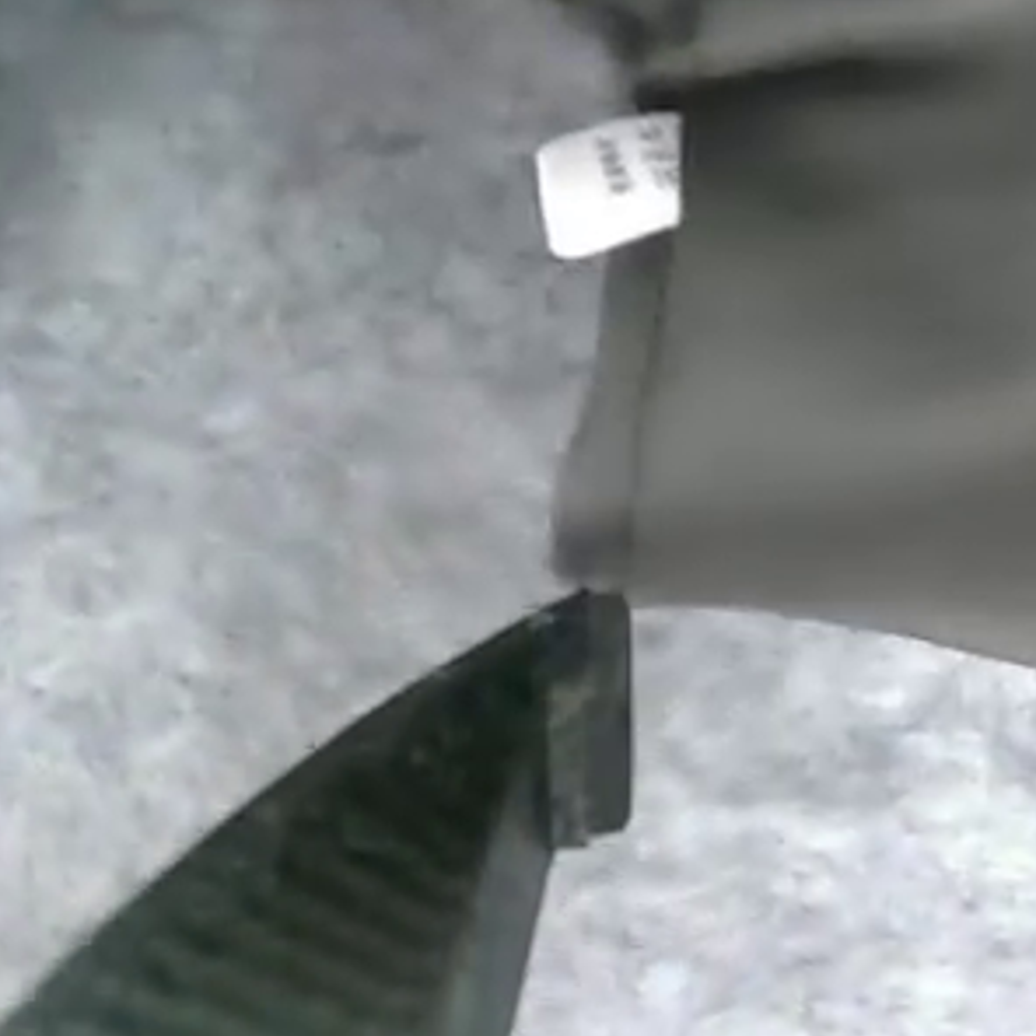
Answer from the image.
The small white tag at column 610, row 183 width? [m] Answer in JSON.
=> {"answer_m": 0.013}
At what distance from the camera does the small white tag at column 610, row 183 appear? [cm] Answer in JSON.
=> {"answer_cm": 14.9}
